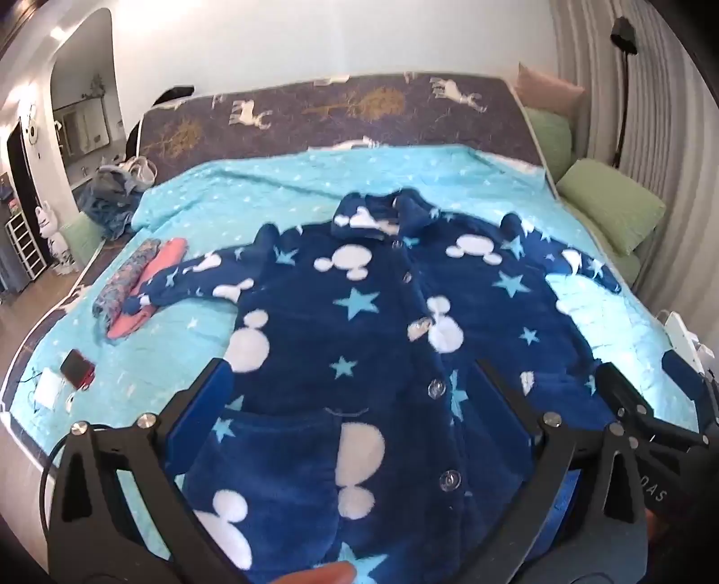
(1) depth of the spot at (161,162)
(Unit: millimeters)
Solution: 1015
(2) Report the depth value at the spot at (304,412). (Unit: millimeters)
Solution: 218
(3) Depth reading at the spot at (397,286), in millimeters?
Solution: 339
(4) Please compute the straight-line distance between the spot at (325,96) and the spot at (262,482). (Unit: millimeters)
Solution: 1291
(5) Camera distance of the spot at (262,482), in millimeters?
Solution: 155
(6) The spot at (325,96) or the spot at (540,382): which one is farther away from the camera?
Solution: spot at (325,96)
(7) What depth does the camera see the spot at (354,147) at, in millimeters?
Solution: 919
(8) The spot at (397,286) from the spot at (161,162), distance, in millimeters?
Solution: 1324
